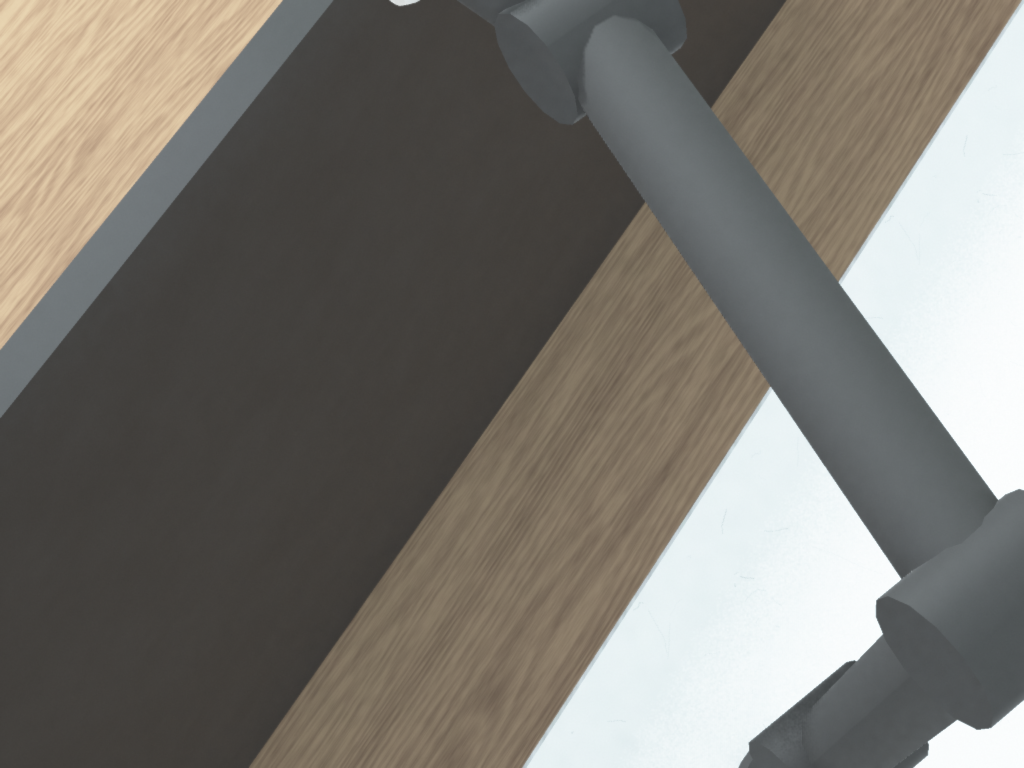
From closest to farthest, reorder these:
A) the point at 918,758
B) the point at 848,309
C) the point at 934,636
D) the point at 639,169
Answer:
the point at 934,636, the point at 848,309, the point at 639,169, the point at 918,758

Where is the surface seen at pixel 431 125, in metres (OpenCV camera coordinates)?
(-0.047, -0.150, 1.241)

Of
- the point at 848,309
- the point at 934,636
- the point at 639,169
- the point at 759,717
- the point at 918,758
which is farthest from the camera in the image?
the point at 759,717

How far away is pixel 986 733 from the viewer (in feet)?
3.493

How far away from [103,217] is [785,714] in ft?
3.696

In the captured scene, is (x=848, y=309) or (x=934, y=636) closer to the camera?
(x=934, y=636)

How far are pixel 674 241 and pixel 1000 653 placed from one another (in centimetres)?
21.3

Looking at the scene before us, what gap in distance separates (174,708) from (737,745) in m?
0.495

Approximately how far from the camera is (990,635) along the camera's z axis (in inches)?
25.47

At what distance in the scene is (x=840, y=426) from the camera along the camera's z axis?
708mm

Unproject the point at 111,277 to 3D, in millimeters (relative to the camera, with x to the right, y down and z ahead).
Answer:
(-178, -47, 951)

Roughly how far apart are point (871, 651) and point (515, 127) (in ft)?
2.264

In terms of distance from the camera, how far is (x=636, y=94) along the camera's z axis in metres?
0.806

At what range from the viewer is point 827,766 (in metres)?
0.877

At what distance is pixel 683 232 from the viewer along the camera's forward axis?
0.776 meters

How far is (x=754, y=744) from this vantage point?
0.916 metres

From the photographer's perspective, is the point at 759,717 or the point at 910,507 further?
the point at 759,717

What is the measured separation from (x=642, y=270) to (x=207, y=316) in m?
0.846

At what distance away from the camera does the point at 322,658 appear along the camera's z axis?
1.736m

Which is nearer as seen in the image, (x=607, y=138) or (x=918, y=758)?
(x=607, y=138)

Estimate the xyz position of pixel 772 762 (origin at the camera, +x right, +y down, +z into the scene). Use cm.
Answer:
(11.1, 16.1, 90.9)

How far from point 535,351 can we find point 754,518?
0.740 m

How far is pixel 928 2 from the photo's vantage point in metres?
1.990
